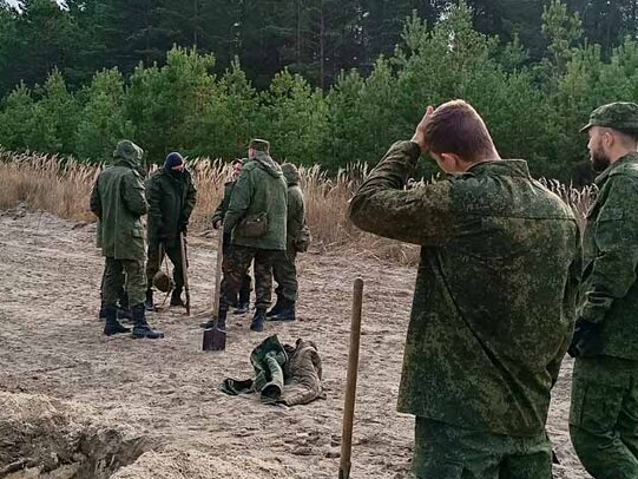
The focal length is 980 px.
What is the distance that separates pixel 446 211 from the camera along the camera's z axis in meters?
3.06

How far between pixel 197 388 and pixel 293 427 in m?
1.27

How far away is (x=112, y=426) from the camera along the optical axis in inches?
247

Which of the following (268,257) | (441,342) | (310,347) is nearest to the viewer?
(441,342)

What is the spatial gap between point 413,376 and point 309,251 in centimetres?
1222

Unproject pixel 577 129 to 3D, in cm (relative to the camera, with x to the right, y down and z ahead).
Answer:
(505, -217, 1910)

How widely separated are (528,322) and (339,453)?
9.40 ft

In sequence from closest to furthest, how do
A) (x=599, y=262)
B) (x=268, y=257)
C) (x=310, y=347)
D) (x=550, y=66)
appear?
(x=599, y=262) < (x=310, y=347) < (x=268, y=257) < (x=550, y=66)

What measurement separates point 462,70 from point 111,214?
1185 cm

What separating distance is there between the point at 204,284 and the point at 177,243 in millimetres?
2183

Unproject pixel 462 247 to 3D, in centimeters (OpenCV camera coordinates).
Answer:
(45, 2, 311)

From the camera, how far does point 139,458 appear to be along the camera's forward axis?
548 cm

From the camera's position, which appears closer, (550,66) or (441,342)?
(441,342)

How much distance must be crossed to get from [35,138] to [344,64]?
1302cm

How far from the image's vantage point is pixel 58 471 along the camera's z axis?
5.98 meters

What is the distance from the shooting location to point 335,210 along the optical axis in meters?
16.0

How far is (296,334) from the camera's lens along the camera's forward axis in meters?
9.50

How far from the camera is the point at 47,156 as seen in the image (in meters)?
27.3

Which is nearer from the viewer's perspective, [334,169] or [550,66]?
[334,169]

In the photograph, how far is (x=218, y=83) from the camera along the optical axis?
78.5 ft

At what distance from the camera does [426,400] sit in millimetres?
3157

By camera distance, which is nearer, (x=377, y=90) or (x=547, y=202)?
(x=547, y=202)

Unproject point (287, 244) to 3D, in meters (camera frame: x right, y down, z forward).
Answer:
(-0.33, 0.05, 10.00)
